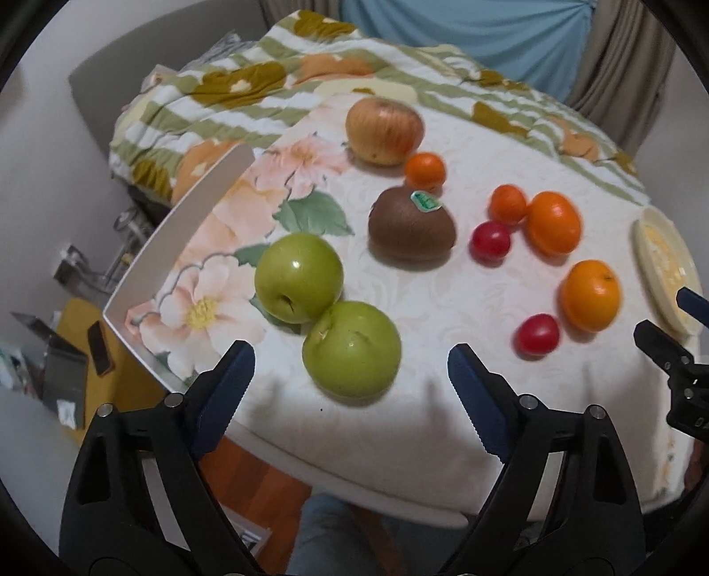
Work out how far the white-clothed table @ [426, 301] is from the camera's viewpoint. about 182 mm
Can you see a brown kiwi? yes
